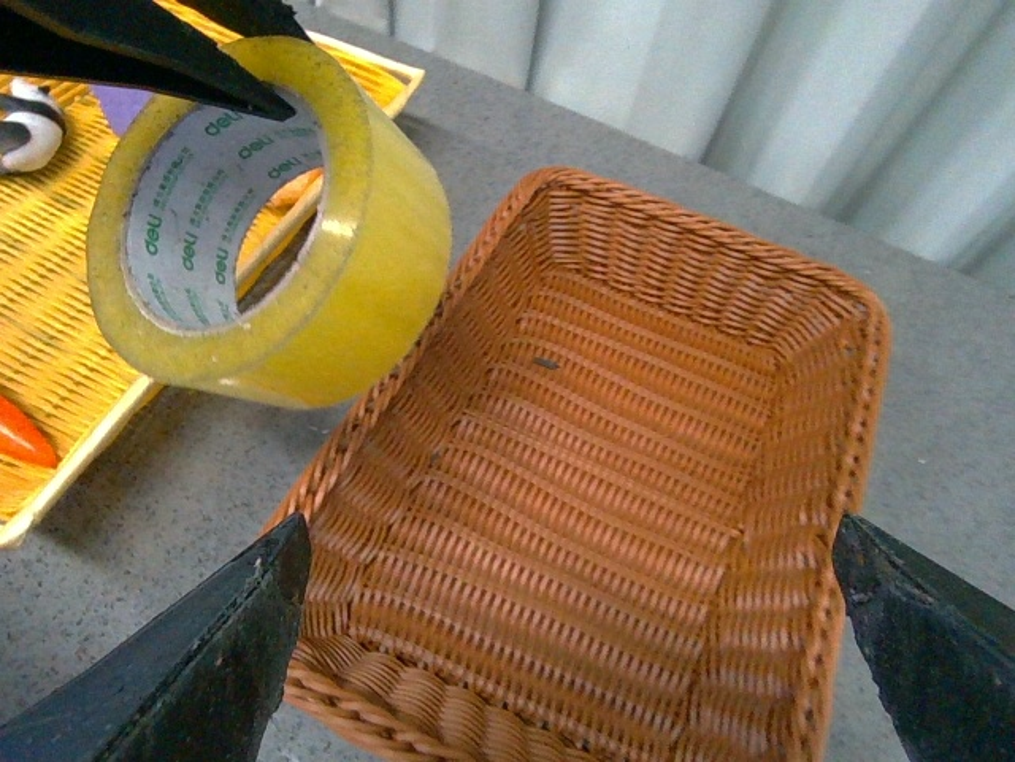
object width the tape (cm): 10.4
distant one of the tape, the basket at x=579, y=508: basket
